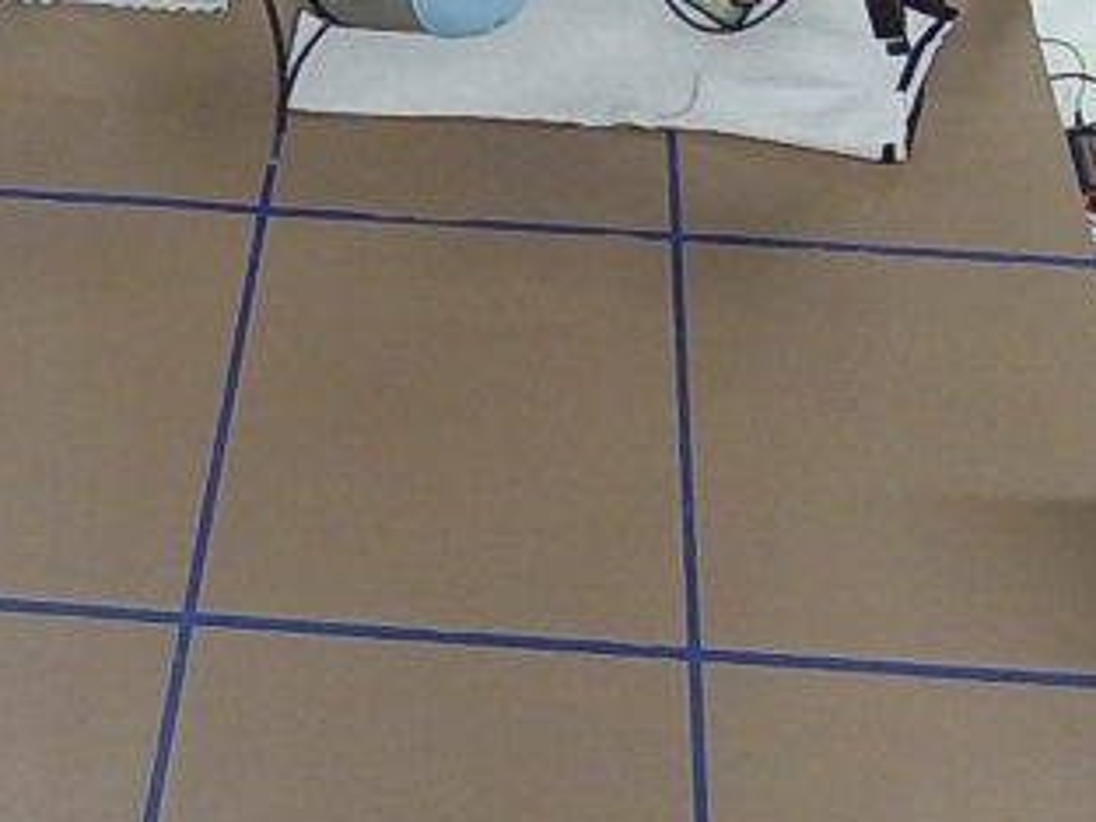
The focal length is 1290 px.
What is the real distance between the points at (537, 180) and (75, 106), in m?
0.48
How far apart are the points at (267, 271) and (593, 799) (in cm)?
54.4
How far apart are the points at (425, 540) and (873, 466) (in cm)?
38.7
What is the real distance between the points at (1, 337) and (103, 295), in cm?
9.7
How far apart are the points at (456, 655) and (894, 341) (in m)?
0.49
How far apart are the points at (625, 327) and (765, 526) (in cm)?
21.8
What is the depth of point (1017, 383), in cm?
114.8
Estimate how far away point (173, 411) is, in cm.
113.0
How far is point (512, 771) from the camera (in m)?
0.96
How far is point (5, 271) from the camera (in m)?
1.22
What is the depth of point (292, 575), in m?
1.04
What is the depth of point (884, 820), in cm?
93.6
